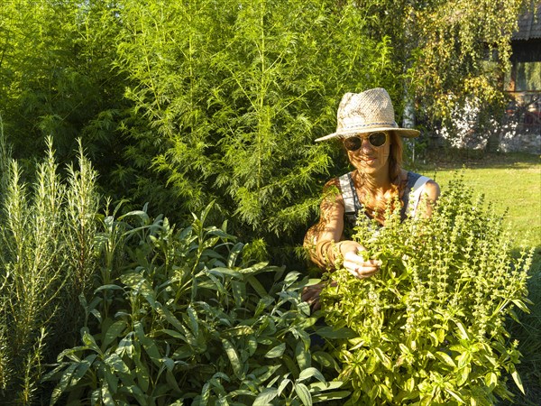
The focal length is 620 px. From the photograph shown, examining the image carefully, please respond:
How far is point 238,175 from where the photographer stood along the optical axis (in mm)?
2873

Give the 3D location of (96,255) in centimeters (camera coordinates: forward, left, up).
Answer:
(232, 66, -20)

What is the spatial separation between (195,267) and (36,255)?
0.64 meters

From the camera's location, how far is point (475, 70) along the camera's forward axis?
13.1m

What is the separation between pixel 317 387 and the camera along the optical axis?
218cm

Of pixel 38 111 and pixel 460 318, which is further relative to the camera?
pixel 38 111

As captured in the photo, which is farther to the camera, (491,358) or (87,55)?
(87,55)

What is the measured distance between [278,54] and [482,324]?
1567 millimetres

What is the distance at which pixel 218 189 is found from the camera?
308 centimetres

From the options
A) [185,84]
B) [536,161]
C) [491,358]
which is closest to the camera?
[491,358]

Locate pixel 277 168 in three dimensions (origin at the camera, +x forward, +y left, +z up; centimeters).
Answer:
(294, -3, 17)

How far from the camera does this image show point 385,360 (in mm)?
2246

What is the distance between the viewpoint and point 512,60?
17312mm

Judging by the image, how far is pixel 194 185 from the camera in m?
2.97

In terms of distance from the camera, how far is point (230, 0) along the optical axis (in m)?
3.17

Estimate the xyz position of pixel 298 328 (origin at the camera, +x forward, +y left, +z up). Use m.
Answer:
(2.26, -0.10, -0.46)

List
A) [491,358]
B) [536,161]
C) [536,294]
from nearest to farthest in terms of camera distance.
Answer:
[491,358], [536,294], [536,161]

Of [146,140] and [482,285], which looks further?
[146,140]

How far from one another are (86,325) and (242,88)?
125 centimetres

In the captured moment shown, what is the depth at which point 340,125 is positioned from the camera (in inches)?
114

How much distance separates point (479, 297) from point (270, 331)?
2.55 feet

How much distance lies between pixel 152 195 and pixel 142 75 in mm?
592

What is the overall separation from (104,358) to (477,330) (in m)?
1.35
